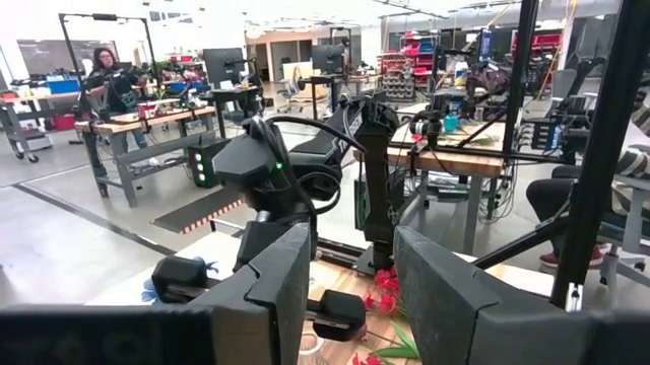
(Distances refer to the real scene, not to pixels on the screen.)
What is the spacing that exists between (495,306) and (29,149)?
22.307 feet

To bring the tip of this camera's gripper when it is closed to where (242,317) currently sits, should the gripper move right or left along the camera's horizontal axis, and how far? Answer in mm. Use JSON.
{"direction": "left", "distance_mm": 22}

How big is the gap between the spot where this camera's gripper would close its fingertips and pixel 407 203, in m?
2.585

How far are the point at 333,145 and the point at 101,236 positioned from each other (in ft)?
10.168

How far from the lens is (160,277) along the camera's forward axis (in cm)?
27.8

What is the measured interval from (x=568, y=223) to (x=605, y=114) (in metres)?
0.184

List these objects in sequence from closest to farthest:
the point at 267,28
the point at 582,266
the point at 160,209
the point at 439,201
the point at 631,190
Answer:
the point at 582,266 → the point at 631,190 → the point at 439,201 → the point at 160,209 → the point at 267,28

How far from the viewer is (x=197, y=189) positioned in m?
3.687

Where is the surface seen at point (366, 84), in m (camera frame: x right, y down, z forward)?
(0.695, -1.792, 5.851)

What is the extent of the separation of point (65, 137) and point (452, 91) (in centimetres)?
609.2

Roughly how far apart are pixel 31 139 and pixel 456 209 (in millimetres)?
6279

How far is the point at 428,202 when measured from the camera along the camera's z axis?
114.15 inches

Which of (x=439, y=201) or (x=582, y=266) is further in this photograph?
(x=439, y=201)

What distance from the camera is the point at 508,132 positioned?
1.638 metres

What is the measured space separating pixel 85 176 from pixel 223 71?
88.96 inches

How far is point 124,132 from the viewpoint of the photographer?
3253mm

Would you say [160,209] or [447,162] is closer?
[447,162]

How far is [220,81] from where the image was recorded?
13.881 ft

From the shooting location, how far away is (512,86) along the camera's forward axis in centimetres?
160.4

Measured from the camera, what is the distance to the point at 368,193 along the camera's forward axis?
0.692 metres

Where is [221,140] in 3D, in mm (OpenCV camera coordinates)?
(-1216, -520, 3808)

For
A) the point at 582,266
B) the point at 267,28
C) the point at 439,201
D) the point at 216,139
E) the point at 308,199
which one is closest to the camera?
the point at 308,199

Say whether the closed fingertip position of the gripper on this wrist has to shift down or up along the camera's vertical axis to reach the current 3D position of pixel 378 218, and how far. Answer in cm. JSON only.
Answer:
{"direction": "down", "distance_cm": 5.3}

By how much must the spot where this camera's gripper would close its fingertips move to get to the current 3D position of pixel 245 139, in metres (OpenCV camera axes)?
(-0.094, -0.066, 0.227)

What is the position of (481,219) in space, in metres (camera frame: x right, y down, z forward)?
(1.281, 0.283, 2.712)

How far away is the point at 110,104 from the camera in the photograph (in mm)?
3403

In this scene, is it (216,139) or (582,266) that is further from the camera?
(216,139)
